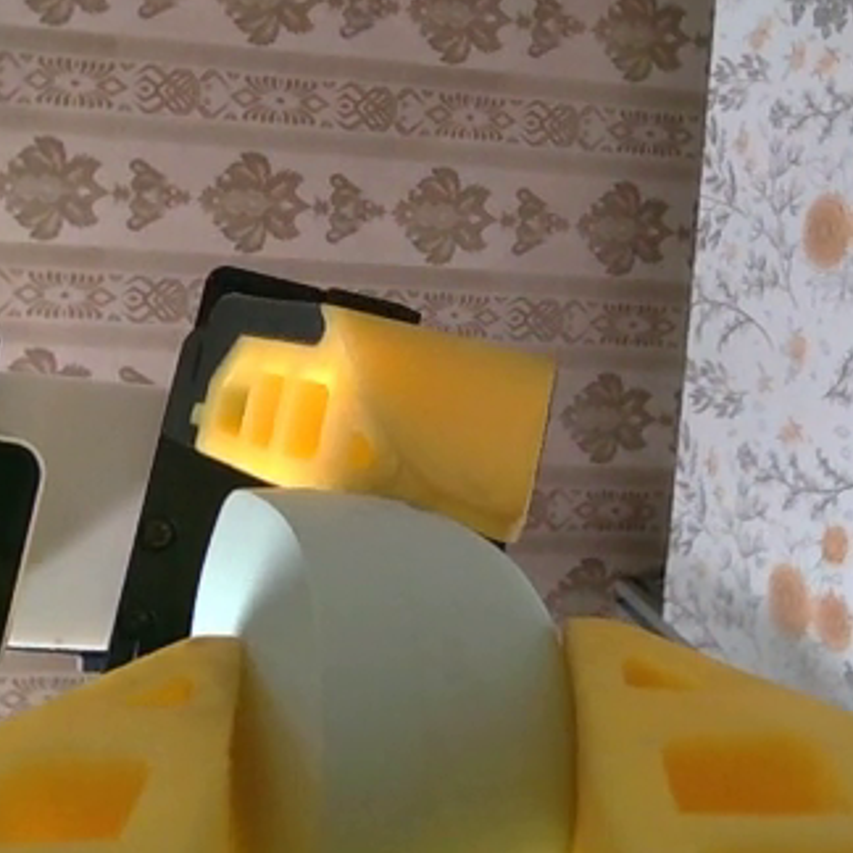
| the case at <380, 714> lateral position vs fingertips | Left by 0.002 m. |
